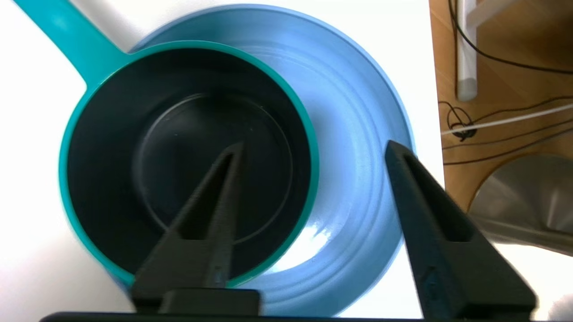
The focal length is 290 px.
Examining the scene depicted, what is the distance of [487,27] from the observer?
1.02 metres

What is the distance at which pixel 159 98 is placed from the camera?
0.18 metres

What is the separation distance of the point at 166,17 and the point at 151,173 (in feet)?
0.37

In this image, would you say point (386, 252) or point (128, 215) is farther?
point (386, 252)

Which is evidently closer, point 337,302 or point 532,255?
point 337,302

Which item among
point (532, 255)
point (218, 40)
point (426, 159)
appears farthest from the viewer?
point (532, 255)

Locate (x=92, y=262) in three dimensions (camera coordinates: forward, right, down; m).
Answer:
(0.191, -0.130, 0.066)

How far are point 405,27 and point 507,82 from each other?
3.503ft

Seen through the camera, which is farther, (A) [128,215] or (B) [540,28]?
(B) [540,28]

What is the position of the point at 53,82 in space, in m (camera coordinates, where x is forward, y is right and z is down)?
(0.195, -0.160, -0.054)

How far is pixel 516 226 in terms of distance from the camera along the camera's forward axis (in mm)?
975

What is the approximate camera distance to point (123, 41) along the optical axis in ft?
0.66

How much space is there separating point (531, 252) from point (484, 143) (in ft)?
1.30

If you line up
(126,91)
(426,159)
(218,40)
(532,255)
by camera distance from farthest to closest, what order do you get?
(532,255) > (426,159) > (218,40) > (126,91)

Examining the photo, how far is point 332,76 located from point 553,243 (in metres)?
1.21

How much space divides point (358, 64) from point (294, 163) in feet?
0.26

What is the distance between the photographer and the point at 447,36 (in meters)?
1.01

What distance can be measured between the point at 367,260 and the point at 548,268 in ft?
3.81

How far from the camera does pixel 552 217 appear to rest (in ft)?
3.23

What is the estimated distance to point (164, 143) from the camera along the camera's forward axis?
19.3 cm

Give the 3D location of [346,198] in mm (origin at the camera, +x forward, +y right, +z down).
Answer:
(201, 40, 25)

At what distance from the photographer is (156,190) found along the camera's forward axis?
191mm

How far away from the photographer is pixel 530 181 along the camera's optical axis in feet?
3.26
